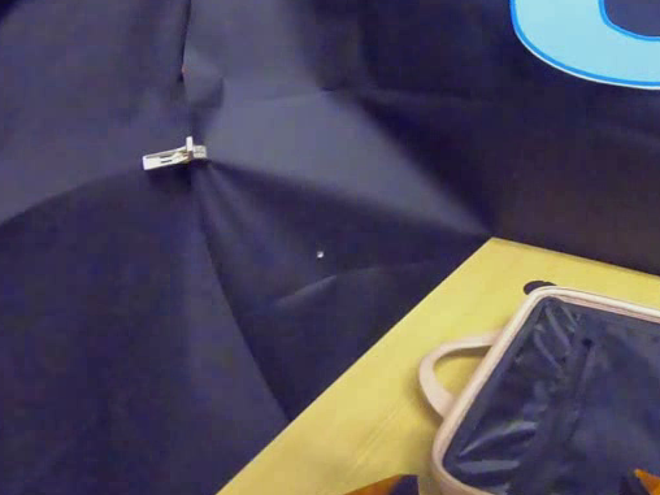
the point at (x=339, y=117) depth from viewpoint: 63.9 cm
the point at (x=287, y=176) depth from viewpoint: 64.7 cm
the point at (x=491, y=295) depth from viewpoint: 54.5 cm
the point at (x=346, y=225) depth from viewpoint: 69.6 cm
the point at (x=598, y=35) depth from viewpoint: 35.2 cm
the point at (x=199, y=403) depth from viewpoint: 64.0 cm
